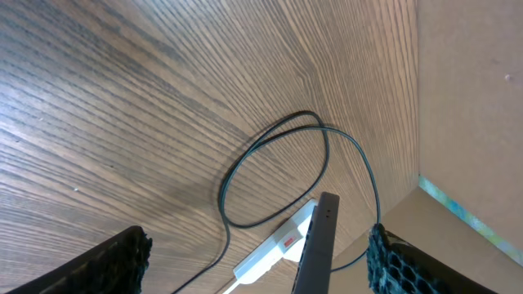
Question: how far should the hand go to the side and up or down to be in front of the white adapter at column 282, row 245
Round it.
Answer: 1 inch to the right; 11 inches down

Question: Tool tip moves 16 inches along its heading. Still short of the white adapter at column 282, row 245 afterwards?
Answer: no

